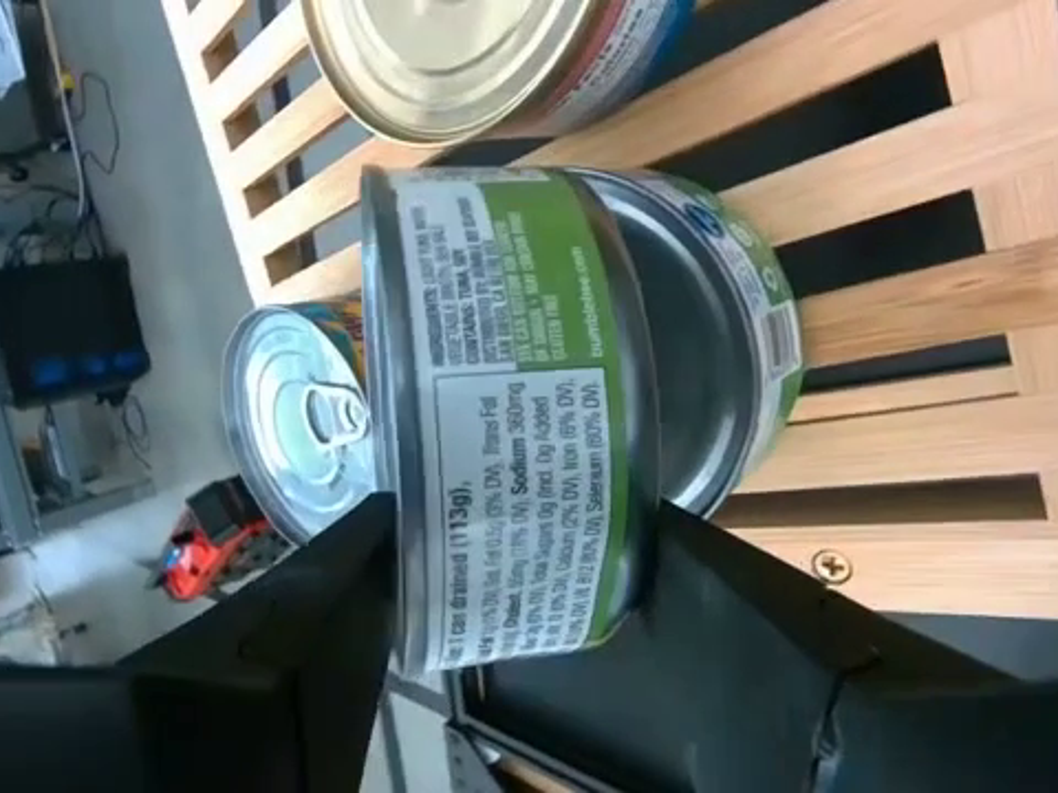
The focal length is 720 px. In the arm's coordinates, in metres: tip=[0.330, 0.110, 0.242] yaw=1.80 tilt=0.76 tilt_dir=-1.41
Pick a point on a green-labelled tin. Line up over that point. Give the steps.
Green-labelled tin: at (571, 419)
Spot straight below the gripper: (522, 527)
Gap right in the image: about 0.011 m
Gap up in the image: about 0.021 m
Image right, in the arm's axes = (cos(yaw), sin(yaw)) = (cos(1.80), sin(1.80)) = (-0.227, 0.974)
Image up, in the arm's axes = (-sin(yaw), cos(yaw)) = (-0.974, -0.227)
Move = gap right * image right + gap up * image up = 0.011 * (-0.227, 0.974) + 0.021 * (-0.974, -0.227) = (-0.023, 0.006) m
Target = tip + move = (0.330, 0.110) + (-0.023, 0.006) = (0.307, 0.116) m
Length of the move = sqrt((-0.023)^2 + 0.006^2) = 0.024 m
Lined up to begin with (within 0.02 m)? 0.024 >= 0.02, so no
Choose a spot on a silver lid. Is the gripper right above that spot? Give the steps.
Silver lid: at (305, 419)
Spot straight below the gripper: (522, 527)
Gap right in the image: about -0.126 m
Gap up in the image: about -0.023 m, after correcting for the viewing angle (in raw pixels, the point is above the landing spot)
Image right, in the arm's axes = (cos(yaw), sin(yaw)) = (cos(1.80), sin(1.80)) = (-0.227, 0.974)
Image up, in the arm's axes = (-sin(yaw), cos(yaw)) = (-0.974, -0.227)
Move = gap right * image right + gap up * image up = -0.126 * (-0.227, 0.974) + (-0.023) * (-0.974, -0.227) = (0.051, -0.118) m
Target = tip + move = (0.330, 0.110) + (0.051, -0.118) = (0.381, -0.008) m
Length of the move = sqrt(0.051^2 + (-0.118)^2) = 0.129 m
Lined up (within 0.02 m)? 0.129 >= 0.02, so no
